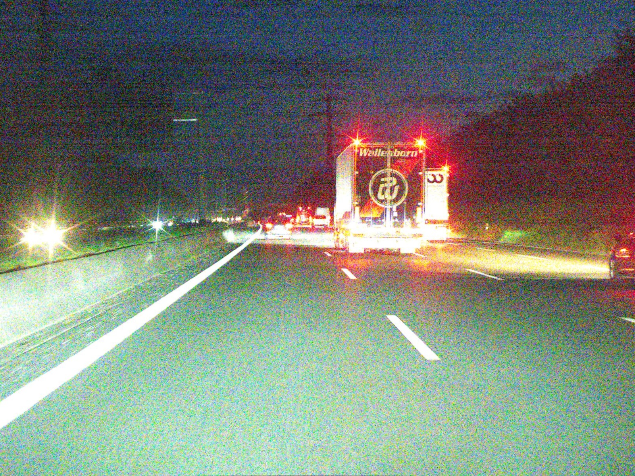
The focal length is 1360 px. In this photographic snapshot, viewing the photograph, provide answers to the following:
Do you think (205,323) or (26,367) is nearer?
(26,367)

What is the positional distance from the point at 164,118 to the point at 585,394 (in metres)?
67.0

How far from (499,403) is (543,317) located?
9881mm

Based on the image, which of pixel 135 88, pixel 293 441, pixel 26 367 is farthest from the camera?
pixel 135 88

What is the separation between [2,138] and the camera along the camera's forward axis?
78.5 m

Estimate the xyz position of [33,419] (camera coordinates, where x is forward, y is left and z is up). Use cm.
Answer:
(1028, 215, -137)

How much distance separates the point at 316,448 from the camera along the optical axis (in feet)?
30.0

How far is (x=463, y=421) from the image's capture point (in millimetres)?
10216

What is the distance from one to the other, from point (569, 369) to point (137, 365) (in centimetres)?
440

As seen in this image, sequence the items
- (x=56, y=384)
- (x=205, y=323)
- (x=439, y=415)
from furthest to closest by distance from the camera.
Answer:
(x=205, y=323), (x=56, y=384), (x=439, y=415)

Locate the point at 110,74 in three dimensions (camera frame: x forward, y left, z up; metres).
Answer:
(78.81, 12.00, 9.45)

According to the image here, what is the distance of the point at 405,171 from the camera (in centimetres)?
4589

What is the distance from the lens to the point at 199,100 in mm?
77360

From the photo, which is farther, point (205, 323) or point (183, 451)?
point (205, 323)

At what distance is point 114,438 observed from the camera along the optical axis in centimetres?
954

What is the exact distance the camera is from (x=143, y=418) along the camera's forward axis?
10420 millimetres

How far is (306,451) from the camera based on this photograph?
9.00 m

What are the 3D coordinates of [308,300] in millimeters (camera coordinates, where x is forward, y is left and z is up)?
(24664, 164, -1118)

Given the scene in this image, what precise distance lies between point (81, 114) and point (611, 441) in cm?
7007

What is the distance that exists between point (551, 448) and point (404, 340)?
777 cm

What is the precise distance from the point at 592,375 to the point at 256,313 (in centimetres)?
871

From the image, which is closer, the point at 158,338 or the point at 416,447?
the point at 416,447

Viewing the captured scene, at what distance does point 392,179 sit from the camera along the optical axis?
151ft
